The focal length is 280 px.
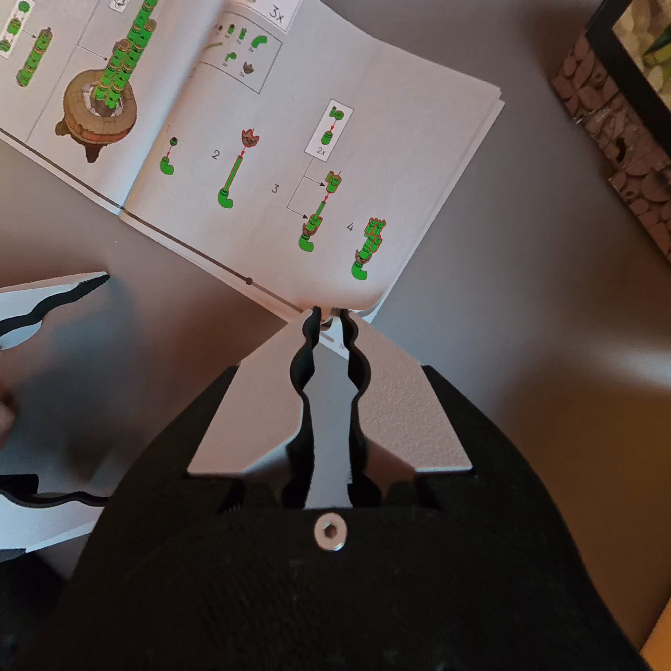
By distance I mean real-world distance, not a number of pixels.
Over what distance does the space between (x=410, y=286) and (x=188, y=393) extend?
16.2cm

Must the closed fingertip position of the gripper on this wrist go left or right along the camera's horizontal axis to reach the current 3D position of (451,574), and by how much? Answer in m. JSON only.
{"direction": "right", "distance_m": 0.020}

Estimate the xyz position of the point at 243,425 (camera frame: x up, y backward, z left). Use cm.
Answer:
(-2.4, -7.5, 2.4)

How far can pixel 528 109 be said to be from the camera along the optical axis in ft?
0.528

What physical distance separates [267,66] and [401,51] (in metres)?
0.083

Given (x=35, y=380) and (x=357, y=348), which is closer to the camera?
(x=357, y=348)

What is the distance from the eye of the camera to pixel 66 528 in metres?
0.153

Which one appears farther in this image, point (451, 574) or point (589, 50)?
point (589, 50)

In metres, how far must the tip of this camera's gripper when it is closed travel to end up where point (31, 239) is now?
0.243

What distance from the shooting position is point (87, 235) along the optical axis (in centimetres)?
20.5

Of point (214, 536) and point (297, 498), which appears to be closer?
point (214, 536)

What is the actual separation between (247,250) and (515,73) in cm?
18.9

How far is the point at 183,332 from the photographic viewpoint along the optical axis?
7.59 inches

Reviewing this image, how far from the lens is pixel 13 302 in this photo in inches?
6.33

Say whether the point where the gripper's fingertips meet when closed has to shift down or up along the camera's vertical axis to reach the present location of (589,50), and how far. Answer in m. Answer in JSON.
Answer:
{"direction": "up", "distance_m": 0.123}

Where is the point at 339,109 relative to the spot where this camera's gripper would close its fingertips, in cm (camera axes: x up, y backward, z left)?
(13.0, -2.4, -0.4)

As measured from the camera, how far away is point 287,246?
0.182 metres

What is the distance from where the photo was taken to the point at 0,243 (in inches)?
8.54

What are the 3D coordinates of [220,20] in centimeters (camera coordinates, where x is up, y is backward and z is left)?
(20.7, -18.4, 7.5)

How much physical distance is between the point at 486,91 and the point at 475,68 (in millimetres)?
16

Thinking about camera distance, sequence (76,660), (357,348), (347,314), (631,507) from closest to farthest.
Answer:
(76,660)
(357,348)
(347,314)
(631,507)

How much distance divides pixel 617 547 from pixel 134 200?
1.179 feet

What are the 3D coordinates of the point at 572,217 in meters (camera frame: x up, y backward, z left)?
(0.066, -0.157, -0.132)

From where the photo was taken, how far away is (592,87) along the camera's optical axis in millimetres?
141

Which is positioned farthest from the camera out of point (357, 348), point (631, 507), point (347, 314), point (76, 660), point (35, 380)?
point (35, 380)

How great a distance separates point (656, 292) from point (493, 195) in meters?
0.099

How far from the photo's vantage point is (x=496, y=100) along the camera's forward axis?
0.536ft
